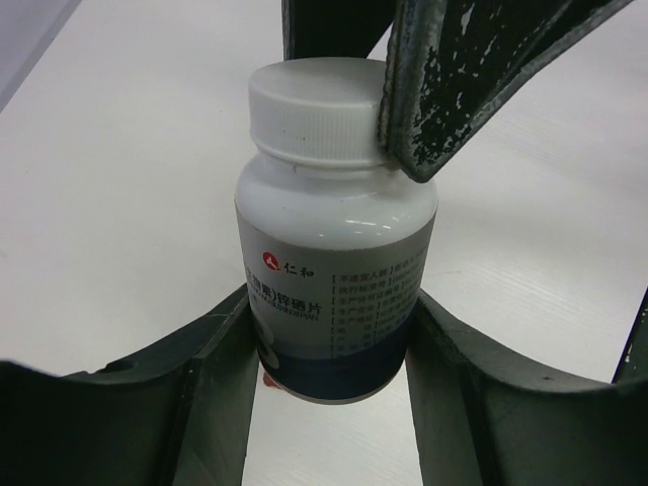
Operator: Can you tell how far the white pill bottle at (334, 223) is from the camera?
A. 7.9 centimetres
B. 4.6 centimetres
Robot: A
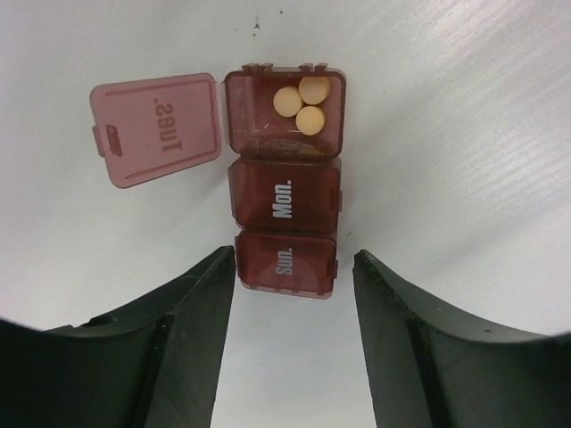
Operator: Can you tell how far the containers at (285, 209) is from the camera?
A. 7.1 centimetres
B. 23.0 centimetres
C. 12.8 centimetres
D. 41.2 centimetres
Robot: C
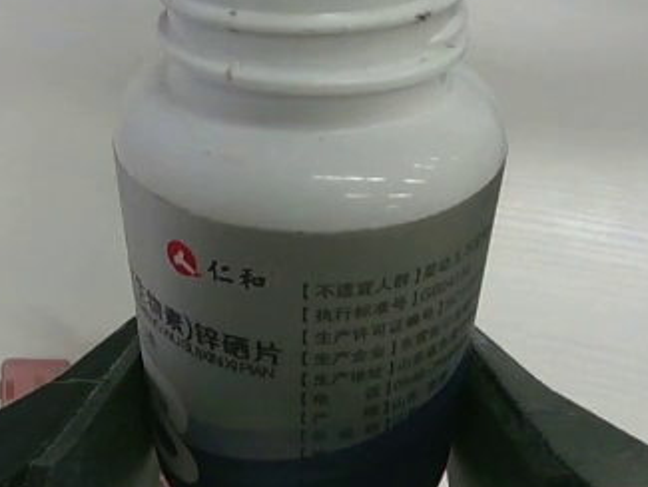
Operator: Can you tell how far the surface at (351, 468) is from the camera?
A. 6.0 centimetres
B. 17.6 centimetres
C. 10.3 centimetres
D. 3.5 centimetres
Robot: C
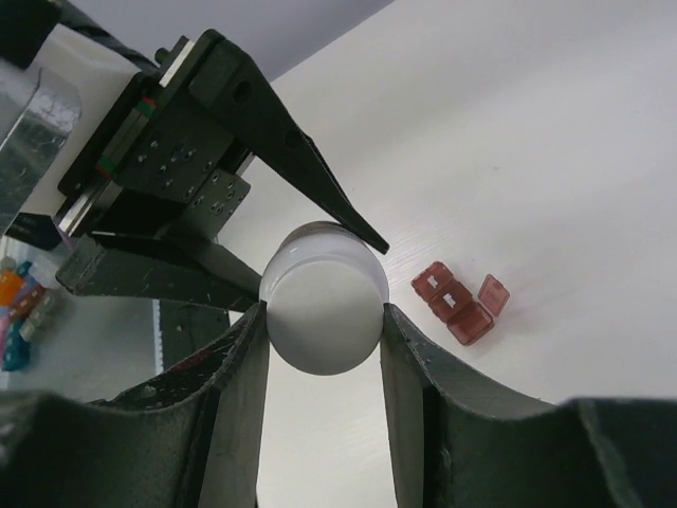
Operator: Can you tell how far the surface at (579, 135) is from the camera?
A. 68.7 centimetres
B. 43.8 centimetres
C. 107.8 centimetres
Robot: B
